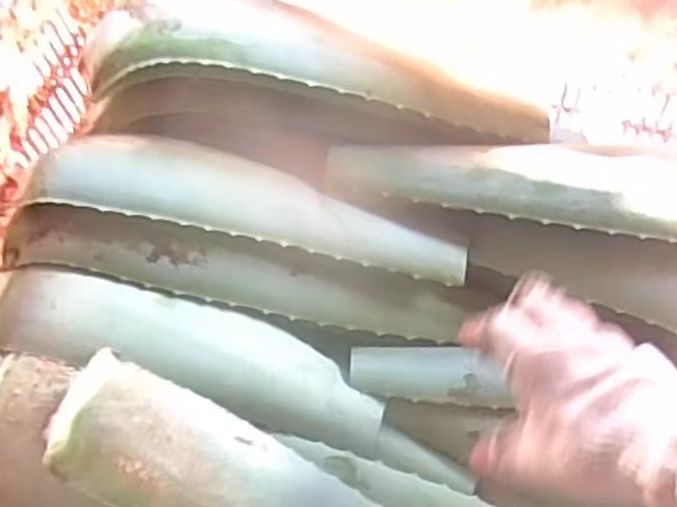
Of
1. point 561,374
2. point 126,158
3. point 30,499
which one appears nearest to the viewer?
point 561,374

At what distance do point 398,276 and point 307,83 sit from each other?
0.16m

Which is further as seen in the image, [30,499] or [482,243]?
[482,243]

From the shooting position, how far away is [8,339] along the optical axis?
1.918ft

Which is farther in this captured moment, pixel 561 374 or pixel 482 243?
pixel 482 243

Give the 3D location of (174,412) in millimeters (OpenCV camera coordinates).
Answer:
(-103, 100, 499)

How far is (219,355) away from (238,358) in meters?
0.01

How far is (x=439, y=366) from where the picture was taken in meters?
0.59

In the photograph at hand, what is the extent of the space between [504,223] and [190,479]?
0.29 metres

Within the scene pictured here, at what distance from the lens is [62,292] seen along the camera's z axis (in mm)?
577

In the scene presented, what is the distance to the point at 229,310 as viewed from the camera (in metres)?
0.59

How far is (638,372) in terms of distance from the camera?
16.36 inches

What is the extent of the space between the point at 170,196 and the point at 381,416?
223mm

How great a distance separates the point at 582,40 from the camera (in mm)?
606

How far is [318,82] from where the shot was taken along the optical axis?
0.59 metres

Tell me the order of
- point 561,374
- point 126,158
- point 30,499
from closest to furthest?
point 561,374, point 30,499, point 126,158

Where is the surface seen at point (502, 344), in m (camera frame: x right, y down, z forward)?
(0.095, 0.053, 0.454)

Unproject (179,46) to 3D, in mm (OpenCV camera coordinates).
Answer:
(-117, -153, 586)

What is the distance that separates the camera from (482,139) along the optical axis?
626 millimetres

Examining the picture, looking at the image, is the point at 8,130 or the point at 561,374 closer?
the point at 561,374

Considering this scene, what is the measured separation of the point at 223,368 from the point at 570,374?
25.0cm

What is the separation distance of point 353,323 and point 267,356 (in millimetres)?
71

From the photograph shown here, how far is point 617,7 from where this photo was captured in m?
0.57
